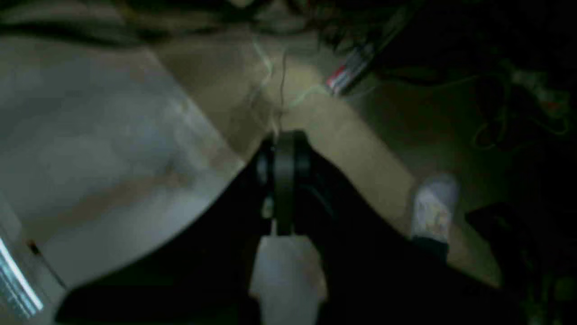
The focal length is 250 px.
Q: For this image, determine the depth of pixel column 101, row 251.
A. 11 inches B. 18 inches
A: A. 11 inches
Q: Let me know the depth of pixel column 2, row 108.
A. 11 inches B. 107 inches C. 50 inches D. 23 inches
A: A. 11 inches
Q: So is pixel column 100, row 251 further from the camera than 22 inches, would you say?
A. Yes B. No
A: B. No
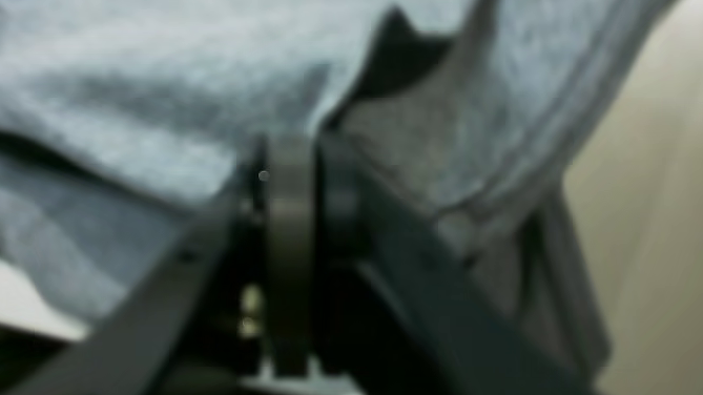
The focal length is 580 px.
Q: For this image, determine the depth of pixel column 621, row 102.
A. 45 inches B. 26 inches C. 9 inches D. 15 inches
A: C. 9 inches
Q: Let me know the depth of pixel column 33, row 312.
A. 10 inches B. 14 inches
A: A. 10 inches
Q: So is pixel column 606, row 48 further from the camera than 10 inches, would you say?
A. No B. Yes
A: A. No
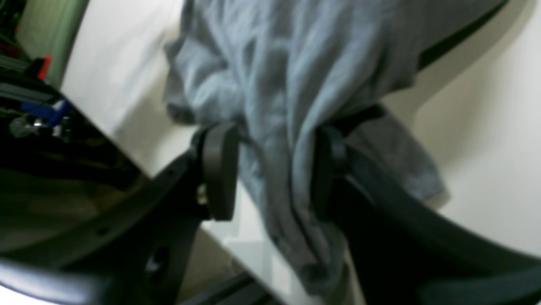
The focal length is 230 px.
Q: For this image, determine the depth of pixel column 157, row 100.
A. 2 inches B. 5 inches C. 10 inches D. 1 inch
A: C. 10 inches
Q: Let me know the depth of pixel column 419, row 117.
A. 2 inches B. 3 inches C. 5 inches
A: C. 5 inches
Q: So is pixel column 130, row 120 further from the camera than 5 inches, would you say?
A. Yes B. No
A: A. Yes
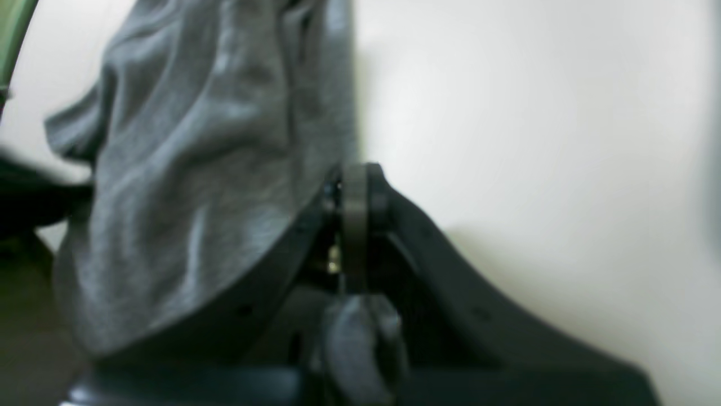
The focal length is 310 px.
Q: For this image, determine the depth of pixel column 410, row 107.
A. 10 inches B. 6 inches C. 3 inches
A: B. 6 inches
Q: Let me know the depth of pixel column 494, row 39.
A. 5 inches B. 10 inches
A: A. 5 inches
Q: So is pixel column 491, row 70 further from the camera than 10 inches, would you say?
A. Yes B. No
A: B. No
